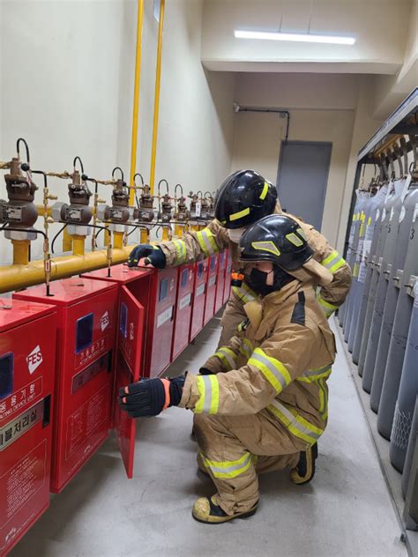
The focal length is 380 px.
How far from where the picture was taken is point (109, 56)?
2.28 m

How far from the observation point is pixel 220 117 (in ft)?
17.5

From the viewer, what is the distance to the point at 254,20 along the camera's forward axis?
4.32 meters

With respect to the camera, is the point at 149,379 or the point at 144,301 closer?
the point at 149,379

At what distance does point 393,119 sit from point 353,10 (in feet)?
8.36

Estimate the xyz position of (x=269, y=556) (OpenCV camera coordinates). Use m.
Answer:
(0.21, 0.98, 1.33)

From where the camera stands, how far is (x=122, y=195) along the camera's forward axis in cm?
182

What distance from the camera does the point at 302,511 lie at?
5.12 feet

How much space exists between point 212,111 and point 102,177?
3017mm

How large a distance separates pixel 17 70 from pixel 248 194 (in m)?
1.12

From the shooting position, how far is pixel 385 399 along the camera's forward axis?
208 cm

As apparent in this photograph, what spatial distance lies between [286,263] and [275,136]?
556cm

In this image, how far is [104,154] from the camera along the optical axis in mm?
2363

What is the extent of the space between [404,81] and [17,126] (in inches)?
159

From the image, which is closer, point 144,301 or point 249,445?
point 249,445

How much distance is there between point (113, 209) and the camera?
183 centimetres

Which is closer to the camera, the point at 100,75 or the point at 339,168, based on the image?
the point at 100,75

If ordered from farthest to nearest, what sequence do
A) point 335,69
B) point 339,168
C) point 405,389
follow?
point 339,168 > point 335,69 > point 405,389

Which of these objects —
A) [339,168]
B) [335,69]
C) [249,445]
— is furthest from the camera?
[339,168]

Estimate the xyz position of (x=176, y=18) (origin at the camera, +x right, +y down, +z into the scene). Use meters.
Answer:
(-0.29, -2.33, 3.36)

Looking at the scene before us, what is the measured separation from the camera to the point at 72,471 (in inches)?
49.9

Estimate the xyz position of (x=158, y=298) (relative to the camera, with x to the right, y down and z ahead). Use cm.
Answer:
(-26, 10, 190)

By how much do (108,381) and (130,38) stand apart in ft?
7.37
